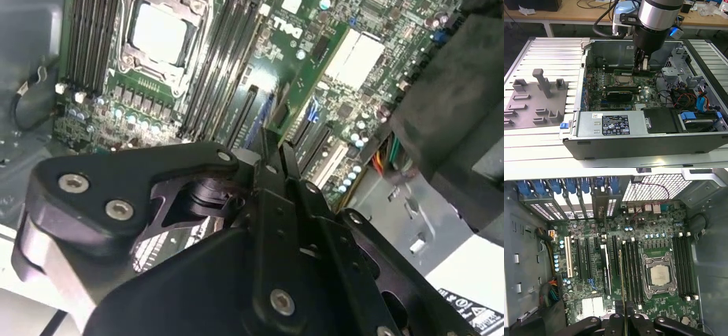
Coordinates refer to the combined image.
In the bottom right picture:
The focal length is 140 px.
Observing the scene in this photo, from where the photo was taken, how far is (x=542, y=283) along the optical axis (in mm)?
248

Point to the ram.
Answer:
(623,284)

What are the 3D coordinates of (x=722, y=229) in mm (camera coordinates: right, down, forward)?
(193, -44, 249)

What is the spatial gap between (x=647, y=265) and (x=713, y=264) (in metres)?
0.132

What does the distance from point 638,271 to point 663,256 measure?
0.068 meters

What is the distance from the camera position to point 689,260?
331 mm

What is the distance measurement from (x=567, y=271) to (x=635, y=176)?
0.225 m

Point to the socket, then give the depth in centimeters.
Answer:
(660, 275), 31.7 centimeters

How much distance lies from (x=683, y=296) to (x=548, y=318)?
0.282 m

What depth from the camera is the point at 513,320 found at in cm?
16.1

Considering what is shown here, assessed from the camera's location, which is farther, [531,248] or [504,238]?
[531,248]

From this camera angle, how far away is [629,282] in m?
0.313

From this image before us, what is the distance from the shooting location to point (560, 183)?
18.9 cm

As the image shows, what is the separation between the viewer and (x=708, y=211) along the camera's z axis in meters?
0.277

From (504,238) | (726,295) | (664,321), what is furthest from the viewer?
(726,295)

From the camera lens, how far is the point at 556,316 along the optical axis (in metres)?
0.230

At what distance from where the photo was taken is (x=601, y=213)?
0.854 ft

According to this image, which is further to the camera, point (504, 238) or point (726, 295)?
point (726, 295)

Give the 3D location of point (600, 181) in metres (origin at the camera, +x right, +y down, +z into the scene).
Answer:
(-0.022, -0.104, 0.198)
